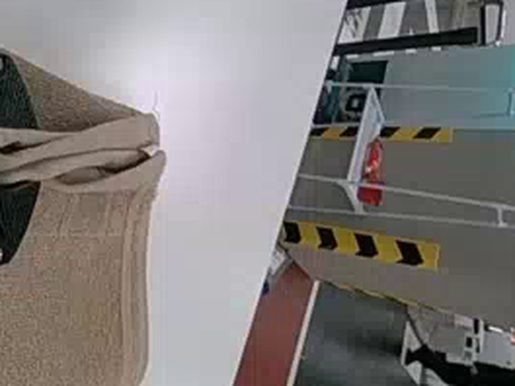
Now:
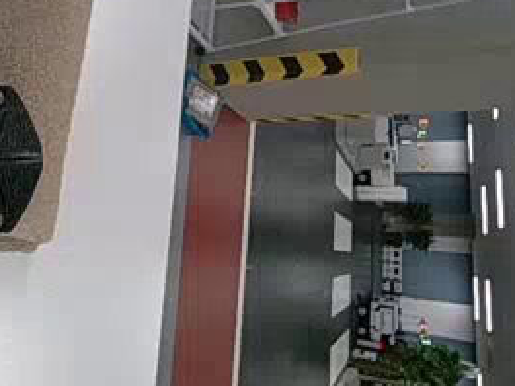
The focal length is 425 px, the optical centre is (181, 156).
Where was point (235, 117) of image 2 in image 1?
[299, 273]
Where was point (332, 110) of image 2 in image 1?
[407, 297]
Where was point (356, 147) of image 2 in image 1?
[431, 323]
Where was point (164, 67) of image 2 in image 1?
[228, 348]
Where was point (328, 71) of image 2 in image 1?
[404, 260]
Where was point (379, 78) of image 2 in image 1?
[461, 283]
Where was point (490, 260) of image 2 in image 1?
out of view
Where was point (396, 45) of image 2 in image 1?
[484, 256]
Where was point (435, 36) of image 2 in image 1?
out of view
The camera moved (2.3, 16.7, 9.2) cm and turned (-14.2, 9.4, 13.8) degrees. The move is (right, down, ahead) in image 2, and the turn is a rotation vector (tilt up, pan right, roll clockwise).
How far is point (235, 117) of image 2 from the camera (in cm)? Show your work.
Same point in image 1: (299, 273)
Lens distortion: small
Corrected for the turn = (299, 273) rotated by (14.2, -9.4, -13.8) degrees = (235, 142)
Disparity in y = 142 - 117 = 25 px
Pixels from centre = 142 - 156 = -14 px
Depth = (focal length * move down - pixels from centre * move ahead) / disparity = (425 * 16.7 - (-14) * 9.2) / 25 = (7097.5 - (-128.8)) / 25 = 7226.3 / 25 = 289.1 cm
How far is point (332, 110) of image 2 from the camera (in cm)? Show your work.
Same point in image 1: (407, 297)
Lens distortion: small
Corrected for the turn = (407, 297) rotated by (14.2, -9.4, -13.8) degrees = (330, 139)
Disparity in y = 139 - 110 = 29 px
Pixels from centre = 139 - 156 = -17 px
Depth = (focal length * move down - pixels from centre * move ahead) / disparity = (425 * 16.7 - (-17) * 9.2) / 29 = (7097.5 - (-156.4)) / 29 = 7253.9 / 29 = 250.1 cm
